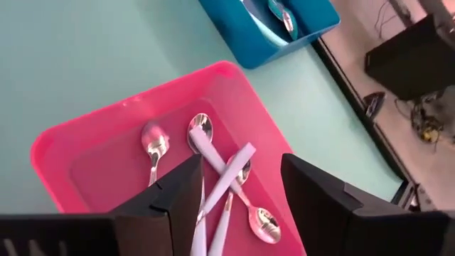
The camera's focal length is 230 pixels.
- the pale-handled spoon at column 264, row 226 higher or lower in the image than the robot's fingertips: lower
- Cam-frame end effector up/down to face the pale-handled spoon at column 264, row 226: down
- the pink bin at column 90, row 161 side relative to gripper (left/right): left
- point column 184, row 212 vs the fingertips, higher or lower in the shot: lower
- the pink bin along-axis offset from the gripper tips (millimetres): 91
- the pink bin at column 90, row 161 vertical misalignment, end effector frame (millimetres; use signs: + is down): 44
